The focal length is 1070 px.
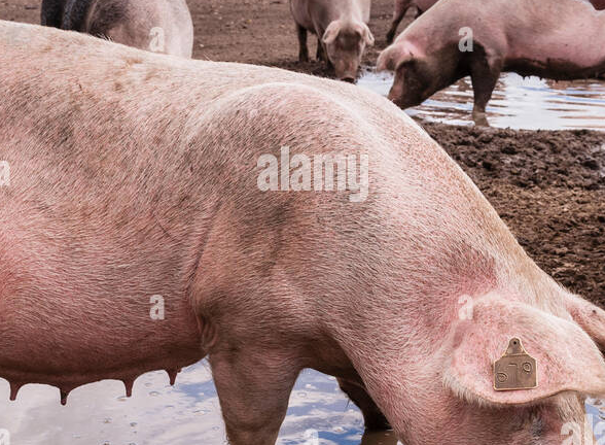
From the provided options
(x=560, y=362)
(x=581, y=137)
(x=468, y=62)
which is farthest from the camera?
(x=468, y=62)

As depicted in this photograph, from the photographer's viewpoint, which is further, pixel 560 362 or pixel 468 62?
pixel 468 62

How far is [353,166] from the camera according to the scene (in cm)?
317

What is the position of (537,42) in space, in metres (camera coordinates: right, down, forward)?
(2.54, -1.94, 11.51)

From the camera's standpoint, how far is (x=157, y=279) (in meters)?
3.39

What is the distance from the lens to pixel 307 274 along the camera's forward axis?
312 cm

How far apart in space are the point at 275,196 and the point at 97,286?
2.22 ft

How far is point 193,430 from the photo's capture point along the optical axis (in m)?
4.25

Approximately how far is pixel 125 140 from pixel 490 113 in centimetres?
891

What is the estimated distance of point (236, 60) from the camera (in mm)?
15331

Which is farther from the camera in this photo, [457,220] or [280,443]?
[280,443]

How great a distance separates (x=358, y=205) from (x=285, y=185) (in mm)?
234

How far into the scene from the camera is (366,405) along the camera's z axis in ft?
13.6

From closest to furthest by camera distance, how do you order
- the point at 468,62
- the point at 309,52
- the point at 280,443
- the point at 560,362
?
the point at 560,362 → the point at 280,443 → the point at 468,62 → the point at 309,52

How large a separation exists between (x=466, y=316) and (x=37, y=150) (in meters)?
1.48

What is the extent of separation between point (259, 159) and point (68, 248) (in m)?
0.69

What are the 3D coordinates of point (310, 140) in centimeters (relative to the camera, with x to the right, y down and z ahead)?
(2, -25, 321)

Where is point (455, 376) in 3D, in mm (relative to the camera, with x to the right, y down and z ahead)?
(404, 407, 2822)

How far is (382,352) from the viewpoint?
10.0ft

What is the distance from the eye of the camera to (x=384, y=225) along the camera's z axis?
3.08 meters

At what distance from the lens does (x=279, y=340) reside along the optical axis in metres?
3.27

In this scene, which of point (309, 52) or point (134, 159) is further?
point (309, 52)

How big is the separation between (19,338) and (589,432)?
1.83 meters
